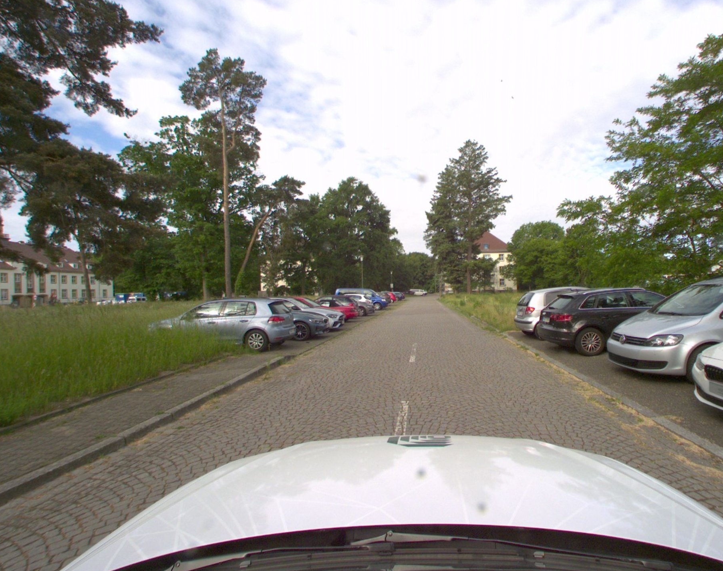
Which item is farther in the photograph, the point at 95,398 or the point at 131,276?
the point at 131,276

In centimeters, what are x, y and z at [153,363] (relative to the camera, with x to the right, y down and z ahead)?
(-368, 140, 763)

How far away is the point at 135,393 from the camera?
254 inches

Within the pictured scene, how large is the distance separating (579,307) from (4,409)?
9.30 meters

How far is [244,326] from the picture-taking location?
36.5 ft

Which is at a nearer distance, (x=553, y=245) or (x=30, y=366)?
(x=30, y=366)

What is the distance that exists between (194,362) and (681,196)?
49.1 feet

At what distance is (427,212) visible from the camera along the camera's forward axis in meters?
73.6

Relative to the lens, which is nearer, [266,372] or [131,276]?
[266,372]

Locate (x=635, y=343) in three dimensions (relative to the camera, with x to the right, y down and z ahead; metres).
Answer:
(4.37, 0.92, 5.63)

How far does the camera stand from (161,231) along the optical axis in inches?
488

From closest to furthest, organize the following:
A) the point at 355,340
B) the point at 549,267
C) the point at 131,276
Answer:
the point at 355,340, the point at 549,267, the point at 131,276

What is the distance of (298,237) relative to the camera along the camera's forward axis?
72.9 meters

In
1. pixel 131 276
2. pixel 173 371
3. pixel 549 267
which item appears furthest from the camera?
pixel 131 276

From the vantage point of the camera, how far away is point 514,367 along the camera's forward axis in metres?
7.23

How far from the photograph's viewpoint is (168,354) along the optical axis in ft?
26.9

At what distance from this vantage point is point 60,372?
6357 millimetres

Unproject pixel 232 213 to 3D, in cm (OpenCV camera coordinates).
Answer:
(-1896, -1079, 6227)

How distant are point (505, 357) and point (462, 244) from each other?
63.5 metres

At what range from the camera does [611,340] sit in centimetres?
620

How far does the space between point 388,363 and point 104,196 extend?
10.5 meters

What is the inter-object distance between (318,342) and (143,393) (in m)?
6.70

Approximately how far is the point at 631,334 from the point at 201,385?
7130mm
